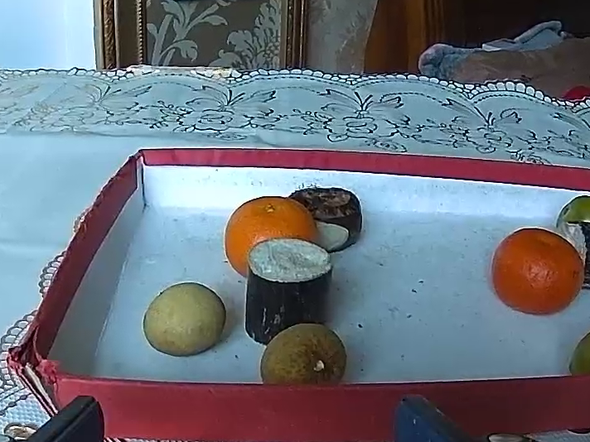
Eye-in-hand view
- Quick one: is the yellowish round fruit at pixel column 185, row 318 under 0.019m wide?
- Nope.
- depth of the yellowish round fruit at pixel column 185, row 318
- I'd say 0.233m.
- Camera distance of the orange at pixel column 535, row 265?
- About 0.258m from the camera.
